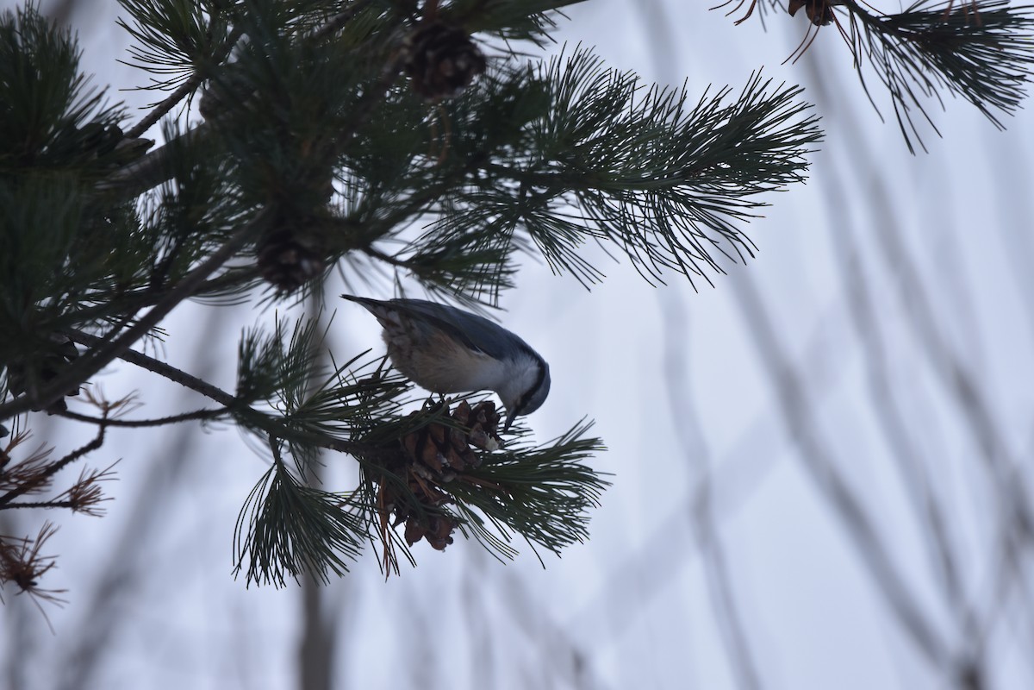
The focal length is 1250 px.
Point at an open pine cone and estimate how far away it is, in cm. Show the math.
Location: (436, 471)
Edge pixels: (405, 540), (484, 400)
Span in pixels = √((484 - 405)² + (540 - 400)²) = 161 px
Actual span ≈ 7.8 cm
Distance from the camera = focal length · actual span / span in pixels = 1250 · 7.8 / 161 = 60.6 cm
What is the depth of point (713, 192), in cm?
58.7
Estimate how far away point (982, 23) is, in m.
0.602
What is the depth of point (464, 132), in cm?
52.2
